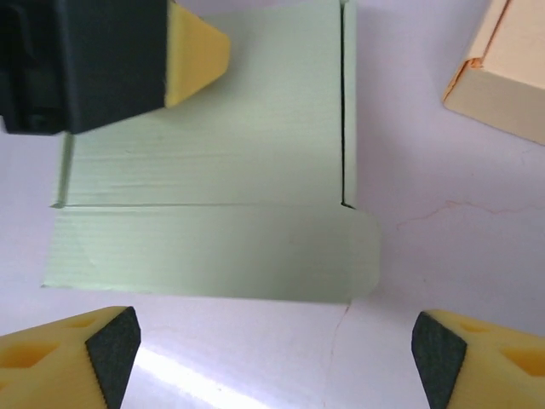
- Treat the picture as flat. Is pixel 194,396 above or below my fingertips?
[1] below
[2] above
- [1] below
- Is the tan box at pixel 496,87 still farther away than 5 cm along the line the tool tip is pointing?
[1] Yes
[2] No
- [1] Yes
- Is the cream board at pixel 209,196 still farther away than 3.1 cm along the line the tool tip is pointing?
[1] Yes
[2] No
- [1] Yes
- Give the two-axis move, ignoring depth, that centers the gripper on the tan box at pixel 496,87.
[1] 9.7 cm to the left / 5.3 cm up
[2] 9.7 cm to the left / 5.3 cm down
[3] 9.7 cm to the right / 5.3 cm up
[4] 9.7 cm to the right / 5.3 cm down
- [3] 9.7 cm to the right / 5.3 cm up
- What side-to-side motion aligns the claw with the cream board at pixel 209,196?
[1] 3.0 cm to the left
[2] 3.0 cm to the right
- [1] 3.0 cm to the left
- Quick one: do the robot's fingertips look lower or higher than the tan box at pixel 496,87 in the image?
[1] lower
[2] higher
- [1] lower
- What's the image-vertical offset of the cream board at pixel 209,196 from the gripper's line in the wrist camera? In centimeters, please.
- 0.8 cm up.
